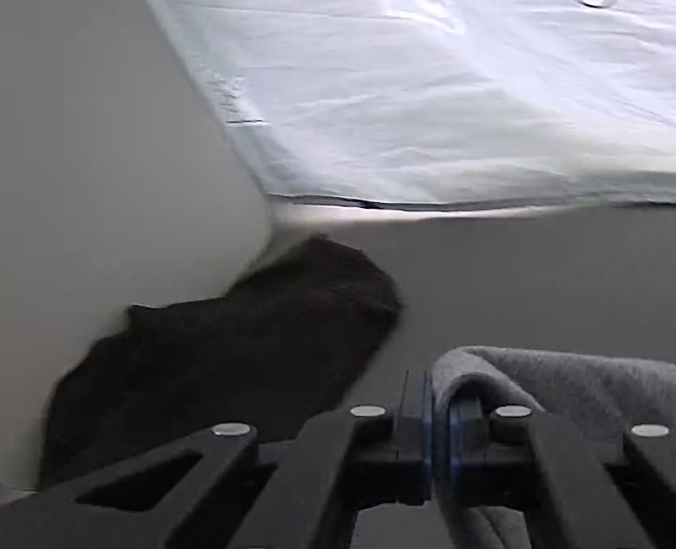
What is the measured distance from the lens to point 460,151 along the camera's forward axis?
0.54 meters

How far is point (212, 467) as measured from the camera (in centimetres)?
8.7

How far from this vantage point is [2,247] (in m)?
0.47

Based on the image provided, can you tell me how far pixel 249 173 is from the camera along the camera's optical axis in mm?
642

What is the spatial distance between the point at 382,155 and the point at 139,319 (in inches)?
10.37

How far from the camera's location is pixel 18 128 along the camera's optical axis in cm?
47.7

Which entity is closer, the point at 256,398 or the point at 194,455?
the point at 194,455

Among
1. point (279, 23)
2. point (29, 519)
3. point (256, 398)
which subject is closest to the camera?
point (29, 519)

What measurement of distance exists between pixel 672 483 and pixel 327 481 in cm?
4.7

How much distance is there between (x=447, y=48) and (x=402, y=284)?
19.7 centimetres

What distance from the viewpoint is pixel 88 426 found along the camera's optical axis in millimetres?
450

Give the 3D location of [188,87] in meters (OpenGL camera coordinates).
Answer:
(-0.153, 0.182, -0.596)

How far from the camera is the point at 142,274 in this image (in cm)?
55.3

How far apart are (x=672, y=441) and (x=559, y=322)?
0.35 metres

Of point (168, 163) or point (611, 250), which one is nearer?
point (611, 250)

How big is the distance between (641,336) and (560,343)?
5.5cm

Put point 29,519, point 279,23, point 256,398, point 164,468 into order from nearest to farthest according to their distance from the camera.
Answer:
1. point 29,519
2. point 164,468
3. point 256,398
4. point 279,23

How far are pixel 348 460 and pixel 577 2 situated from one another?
15.90 inches

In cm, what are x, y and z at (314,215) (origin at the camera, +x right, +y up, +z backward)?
(-2.5, 6.0, -64.4)

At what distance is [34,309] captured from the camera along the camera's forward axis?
482 mm

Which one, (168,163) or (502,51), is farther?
(168,163)

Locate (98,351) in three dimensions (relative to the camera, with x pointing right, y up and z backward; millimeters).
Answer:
(-204, -66, -502)

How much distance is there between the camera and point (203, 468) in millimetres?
87
